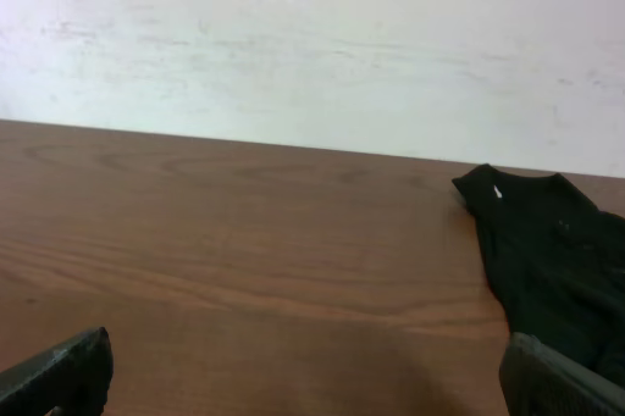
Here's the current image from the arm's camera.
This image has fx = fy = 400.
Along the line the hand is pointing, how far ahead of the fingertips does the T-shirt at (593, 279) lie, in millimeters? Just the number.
222
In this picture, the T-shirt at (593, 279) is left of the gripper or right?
right
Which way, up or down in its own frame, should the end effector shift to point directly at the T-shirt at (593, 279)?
down
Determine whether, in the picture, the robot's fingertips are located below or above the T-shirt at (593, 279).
below
